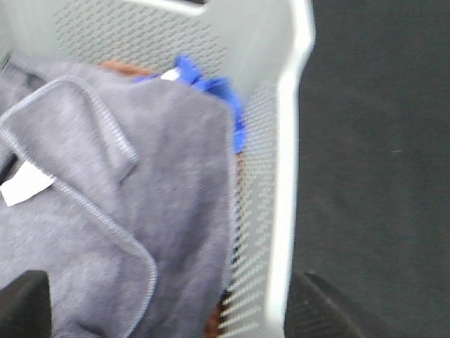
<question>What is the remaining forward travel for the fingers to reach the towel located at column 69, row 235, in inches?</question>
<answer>roughly 8.0 in</answer>
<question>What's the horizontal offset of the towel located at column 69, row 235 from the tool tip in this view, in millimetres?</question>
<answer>77 mm left</answer>
